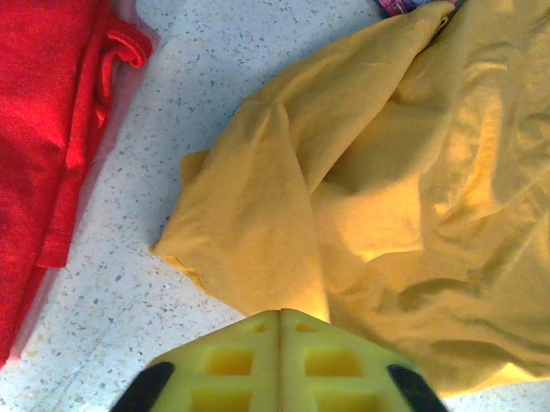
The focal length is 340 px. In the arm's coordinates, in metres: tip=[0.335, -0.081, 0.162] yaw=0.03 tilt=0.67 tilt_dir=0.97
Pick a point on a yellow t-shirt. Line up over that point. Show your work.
Yellow t-shirt: at (378, 172)
Where the gripper would land: (194, 269)
Gap right in the picture ≈ 0.118 m
Gap up in the picture ≈ 0.063 m
Picture right, in the arm's axes = (cos(yaw), sin(yaw)) = (cos(0.03), sin(0.03)) = (1.000, 0.030)
Picture up, in the arm's axes = (-sin(yaw), cos(yaw)) = (-0.030, 1.000)
Move = gap right × picture right + gap up × picture up = 0.118 × (1.000, 0.030) + 0.063 × (-0.030, 1.000) = (0.116, 0.067) m
Target = tip + move = (0.335, -0.081) + (0.116, 0.067) = (0.451, -0.014) m
Distance to move = √(0.116² + 0.067²) = 0.134 m
Lined up before the move (within 0.02 m)? 0.134 ≥ 0.02, so no
